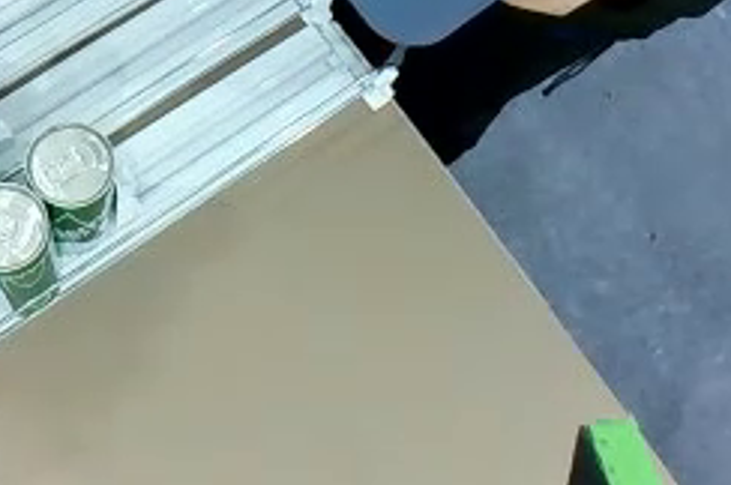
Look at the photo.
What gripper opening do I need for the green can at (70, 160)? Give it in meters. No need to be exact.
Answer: 0.05 m
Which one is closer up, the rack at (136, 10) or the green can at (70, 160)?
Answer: the green can
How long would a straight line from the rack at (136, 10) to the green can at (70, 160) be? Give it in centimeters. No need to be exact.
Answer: 21 cm
